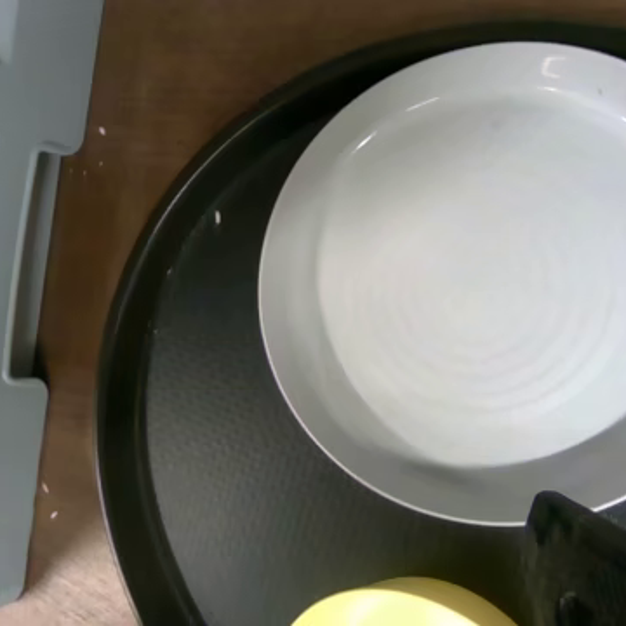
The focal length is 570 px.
**Find the gripper displacement, left-right and up-down in the camera view, that aligns it with the yellow bowl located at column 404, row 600. In centimetres, please. Digits only. Count right and up as positive.**
6, -12

**Measure the gap from the fingertips to the pale plate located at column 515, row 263. In centimetres, please. Digits only.**
18

**How far in front of the end effector tip, along its axis, is the yellow bowl, in centimetres? Digits only.**
8

